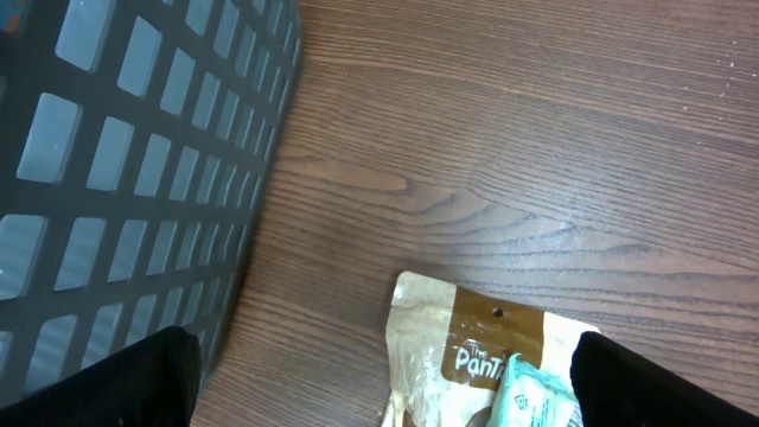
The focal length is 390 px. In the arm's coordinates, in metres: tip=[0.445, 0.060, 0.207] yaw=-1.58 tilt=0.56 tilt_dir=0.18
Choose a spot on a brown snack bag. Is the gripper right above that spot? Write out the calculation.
Brown snack bag: pixel (457, 331)
Going straight down, the gripper lands at: (409, 284)
Error right in the picture ≈ 0.034 m
Error up in the picture ≈ -0.031 m
Picture right, in the arm's axes = (cos(yaw), sin(yaw)) = (cos(-1.58), sin(-1.58)) = (-0.009, -1.000)
Picture up, in the arm's axes = (-sin(yaw), cos(yaw)) = (1.000, -0.009)
Move = error right · picture right + error up · picture up = 0.034 · (-0.009, -1.000) + (-0.031) · (1.000, -0.009) = (-0.031, -0.034) m
New position = tip + move = (0.445, 0.060) + (-0.031, -0.034) = (0.414, 0.026) m
Distance to move = √((-0.031)² + (-0.034)²) = 0.046 m
Lined up (within 0.02 m)? 0.046 ≥ 0.02, so no
